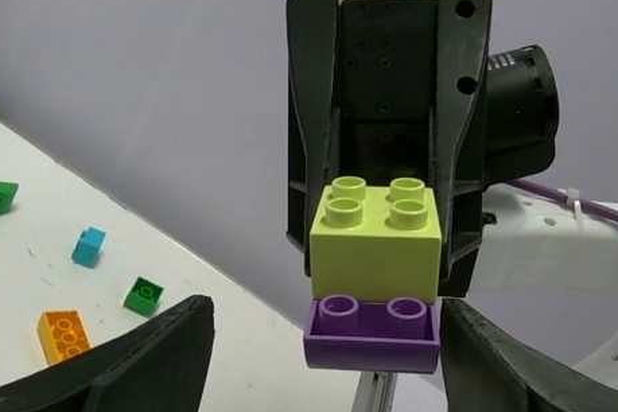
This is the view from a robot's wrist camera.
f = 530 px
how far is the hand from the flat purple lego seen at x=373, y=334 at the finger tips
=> 25 millimeters
